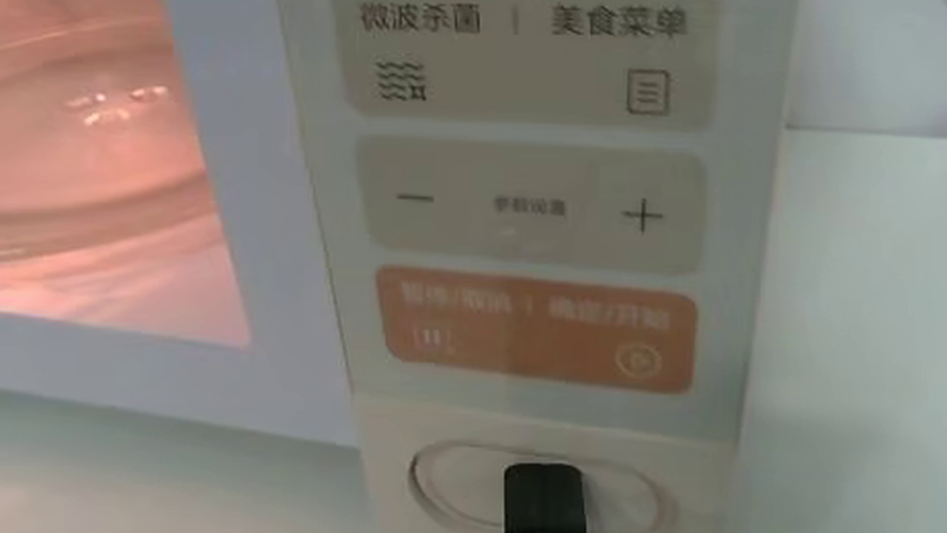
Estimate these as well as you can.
Could you estimate how far the orange key at column 533, row 331 is from the camera? Answer in centimetres. 15.0 cm.
What would a ruler say the orange key at column 533, row 331 is, lengthwise? Answer in centimetres. 5.9 cm.
Along the viewing direction, how far away is the cream oval push button at column 464, row 480? Answer in centimetres. 17.5 cm.
